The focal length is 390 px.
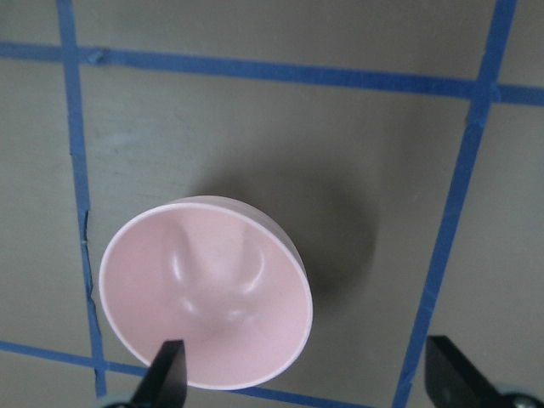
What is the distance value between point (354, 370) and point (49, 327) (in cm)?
24.1

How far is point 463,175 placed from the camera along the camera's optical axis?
0.744 feet

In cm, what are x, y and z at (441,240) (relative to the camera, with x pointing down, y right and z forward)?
(2.2, 10.4, 24.3)

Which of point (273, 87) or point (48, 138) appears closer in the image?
point (273, 87)

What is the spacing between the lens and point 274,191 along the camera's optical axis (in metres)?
0.247

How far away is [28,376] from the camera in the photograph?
339 mm

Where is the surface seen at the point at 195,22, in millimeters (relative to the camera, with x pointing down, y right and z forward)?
(-101, -43, 218)

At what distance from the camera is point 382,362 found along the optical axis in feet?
0.923

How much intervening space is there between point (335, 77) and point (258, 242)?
111 millimetres

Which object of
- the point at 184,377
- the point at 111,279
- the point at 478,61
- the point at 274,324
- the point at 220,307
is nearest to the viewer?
the point at 184,377

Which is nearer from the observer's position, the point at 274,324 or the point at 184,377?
the point at 184,377

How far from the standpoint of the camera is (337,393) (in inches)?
11.74

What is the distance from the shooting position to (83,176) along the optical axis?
0.859 ft

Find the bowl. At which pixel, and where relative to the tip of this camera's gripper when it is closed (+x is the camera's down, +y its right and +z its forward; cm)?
(204,297), offset (0.6, -6.0, 11.3)

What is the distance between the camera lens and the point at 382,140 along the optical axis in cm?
22.6

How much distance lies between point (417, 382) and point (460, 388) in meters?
0.186

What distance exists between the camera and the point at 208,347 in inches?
10.08
